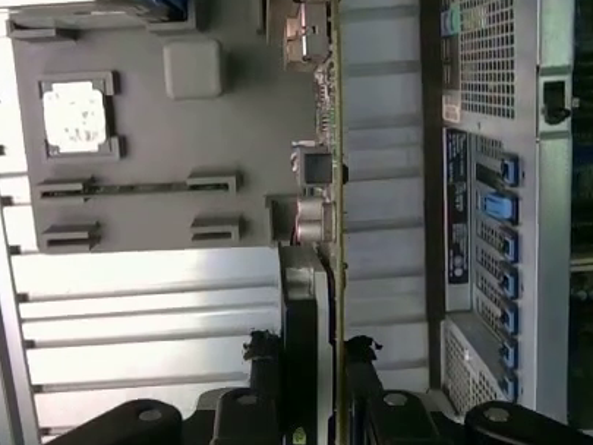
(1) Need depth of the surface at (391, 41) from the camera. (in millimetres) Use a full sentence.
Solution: Measured from the camera, the surface at (391, 41) is 420 mm away.
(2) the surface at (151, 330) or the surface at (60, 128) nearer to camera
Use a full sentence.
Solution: Comparing how far the surface at (151, 330) and the surface at (60, 128) are from the camera, the nearer is the surface at (60, 128).
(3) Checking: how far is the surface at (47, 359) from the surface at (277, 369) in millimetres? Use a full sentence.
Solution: The estimated distance from the surface at (277, 369) to the surface at (47, 359) is 414 mm.
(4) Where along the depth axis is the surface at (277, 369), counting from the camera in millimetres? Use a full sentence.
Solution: The range from the camera to the surface at (277, 369) is 130 mm.
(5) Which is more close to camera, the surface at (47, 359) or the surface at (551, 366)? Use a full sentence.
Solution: Between the surface at (47, 359) and the surface at (551, 366), the one closer to the camera is the surface at (551, 366).
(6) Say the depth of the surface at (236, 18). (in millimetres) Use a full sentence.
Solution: From where the picture was taken, the surface at (236, 18) is about 409 mm away.
